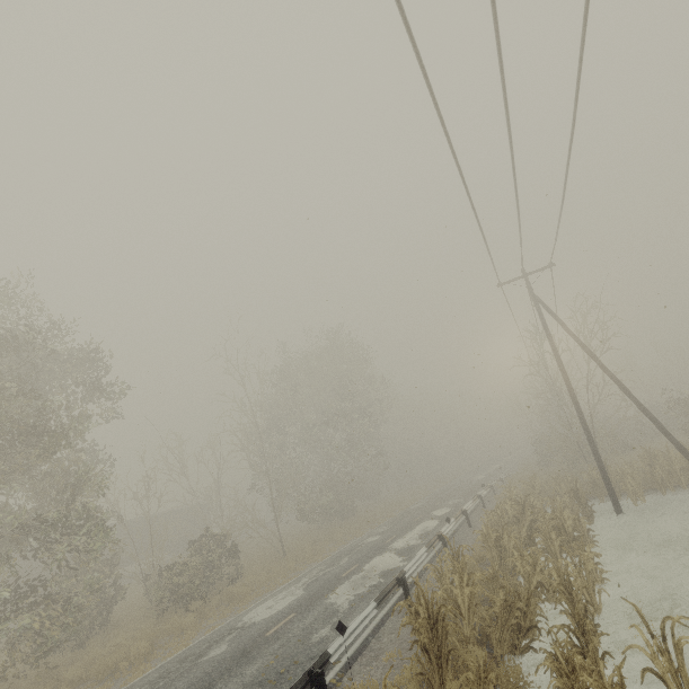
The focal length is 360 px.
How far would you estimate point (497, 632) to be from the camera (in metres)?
8.15

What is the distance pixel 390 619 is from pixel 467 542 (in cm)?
765

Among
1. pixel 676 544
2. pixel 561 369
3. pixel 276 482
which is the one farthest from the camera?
pixel 276 482

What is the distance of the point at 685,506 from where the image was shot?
1508 cm

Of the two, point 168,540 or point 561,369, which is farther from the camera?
point 168,540

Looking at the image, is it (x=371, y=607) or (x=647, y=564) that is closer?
(x=371, y=607)

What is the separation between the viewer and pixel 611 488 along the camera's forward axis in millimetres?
16350

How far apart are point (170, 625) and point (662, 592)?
18.1m

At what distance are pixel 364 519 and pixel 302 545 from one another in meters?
5.95

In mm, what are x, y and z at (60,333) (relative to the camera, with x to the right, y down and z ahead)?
(-13061, -456, 16517)

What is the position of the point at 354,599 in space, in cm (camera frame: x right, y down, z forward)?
(36, 918, 1285)

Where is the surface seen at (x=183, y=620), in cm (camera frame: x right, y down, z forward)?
(-723, 1243, 1602)

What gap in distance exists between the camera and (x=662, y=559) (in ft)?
37.1

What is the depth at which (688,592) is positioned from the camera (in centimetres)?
928

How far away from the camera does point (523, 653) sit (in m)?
8.01

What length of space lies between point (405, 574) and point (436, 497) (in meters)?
22.7

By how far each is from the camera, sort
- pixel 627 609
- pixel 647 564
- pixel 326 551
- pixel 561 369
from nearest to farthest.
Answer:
pixel 627 609 → pixel 647 564 → pixel 561 369 → pixel 326 551

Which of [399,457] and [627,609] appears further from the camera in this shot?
[399,457]

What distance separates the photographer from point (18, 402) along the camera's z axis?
40.0 feet

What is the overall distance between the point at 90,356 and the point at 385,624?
17388 mm

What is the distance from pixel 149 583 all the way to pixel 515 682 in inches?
793
